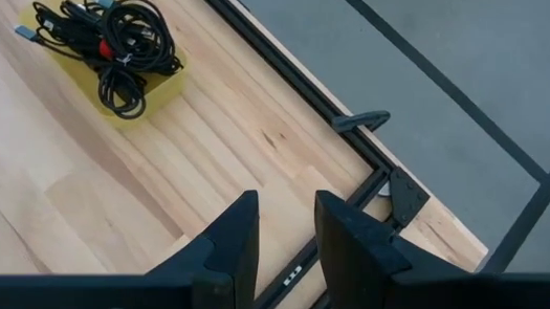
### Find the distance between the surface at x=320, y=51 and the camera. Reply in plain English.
It's 1593 millimeters away.

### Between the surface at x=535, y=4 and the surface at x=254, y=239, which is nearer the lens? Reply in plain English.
The surface at x=254, y=239 is in front.

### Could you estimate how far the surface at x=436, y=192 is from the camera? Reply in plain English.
1525 millimeters.

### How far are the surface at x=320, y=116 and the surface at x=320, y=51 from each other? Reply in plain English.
My estimate is 1172 millimeters.

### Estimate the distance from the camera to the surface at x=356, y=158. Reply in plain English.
Close to 504 millimeters.

